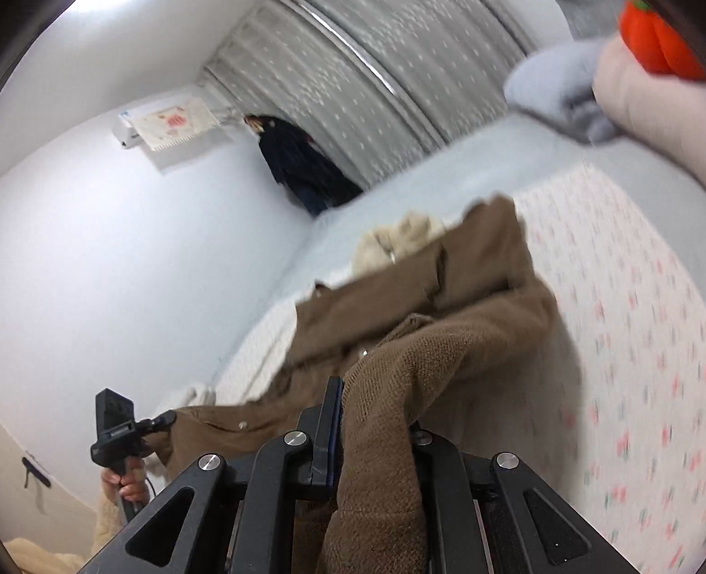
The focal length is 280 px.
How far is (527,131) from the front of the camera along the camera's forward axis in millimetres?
750

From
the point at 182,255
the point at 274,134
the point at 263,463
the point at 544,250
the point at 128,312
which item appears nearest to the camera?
the point at 263,463

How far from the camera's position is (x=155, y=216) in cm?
156.6

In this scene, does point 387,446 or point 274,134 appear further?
point 274,134

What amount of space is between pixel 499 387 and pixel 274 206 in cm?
238.2

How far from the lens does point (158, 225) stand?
157.5 centimetres

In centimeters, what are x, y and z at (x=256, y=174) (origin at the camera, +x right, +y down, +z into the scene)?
(-85.6, -101.0, 228.3)

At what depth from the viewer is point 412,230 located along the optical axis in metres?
0.58

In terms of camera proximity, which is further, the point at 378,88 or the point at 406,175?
the point at 378,88

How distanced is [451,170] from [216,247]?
163.3cm

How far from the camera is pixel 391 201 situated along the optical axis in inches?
44.73

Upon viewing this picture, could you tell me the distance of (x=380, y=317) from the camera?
1.450 ft

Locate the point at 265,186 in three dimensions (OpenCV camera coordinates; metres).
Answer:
(-0.771, -0.898, 2.319)

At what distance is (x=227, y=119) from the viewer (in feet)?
7.05

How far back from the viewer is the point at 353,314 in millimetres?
508

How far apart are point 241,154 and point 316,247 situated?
1552 millimetres

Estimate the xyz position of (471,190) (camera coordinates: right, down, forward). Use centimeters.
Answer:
(32.5, -27.3, 70.1)

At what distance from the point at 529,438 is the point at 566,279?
0.21m

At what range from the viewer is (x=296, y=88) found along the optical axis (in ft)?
6.54

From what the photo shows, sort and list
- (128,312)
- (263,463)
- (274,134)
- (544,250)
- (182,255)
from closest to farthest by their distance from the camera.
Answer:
(263,463), (544,250), (128,312), (182,255), (274,134)

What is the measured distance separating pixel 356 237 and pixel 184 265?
50.52 inches

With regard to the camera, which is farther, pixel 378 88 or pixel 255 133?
pixel 255 133

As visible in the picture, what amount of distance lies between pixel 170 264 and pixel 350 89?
1.88 metres
